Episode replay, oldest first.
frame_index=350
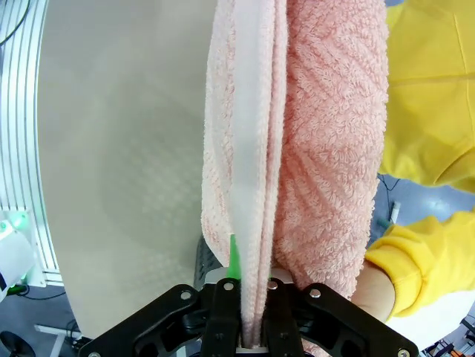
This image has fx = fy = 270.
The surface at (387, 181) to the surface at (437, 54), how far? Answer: About 158.3 cm
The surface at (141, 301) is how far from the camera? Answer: About 53.6 cm
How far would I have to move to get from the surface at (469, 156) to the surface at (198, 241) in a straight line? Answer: About 48.6 cm
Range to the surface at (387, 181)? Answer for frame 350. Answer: About 167.3 cm
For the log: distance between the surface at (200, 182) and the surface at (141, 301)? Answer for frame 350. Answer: About 30.7 cm
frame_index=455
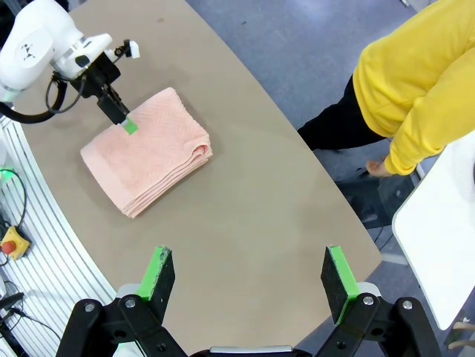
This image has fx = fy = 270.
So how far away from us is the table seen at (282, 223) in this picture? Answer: About 64.3 cm
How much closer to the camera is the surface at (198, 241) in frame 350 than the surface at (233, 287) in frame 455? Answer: 9.3 cm
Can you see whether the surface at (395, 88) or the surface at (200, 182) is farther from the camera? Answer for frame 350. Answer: The surface at (200, 182)
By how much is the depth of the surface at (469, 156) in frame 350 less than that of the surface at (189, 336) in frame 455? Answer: 30.6 cm
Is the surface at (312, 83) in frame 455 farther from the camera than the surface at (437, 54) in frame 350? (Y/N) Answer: Y
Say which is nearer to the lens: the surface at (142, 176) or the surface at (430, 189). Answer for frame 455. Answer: The surface at (142, 176)
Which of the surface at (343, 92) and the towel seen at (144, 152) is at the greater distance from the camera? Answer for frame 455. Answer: The surface at (343, 92)
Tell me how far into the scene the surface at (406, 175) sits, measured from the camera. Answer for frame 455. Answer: About 128.0 cm
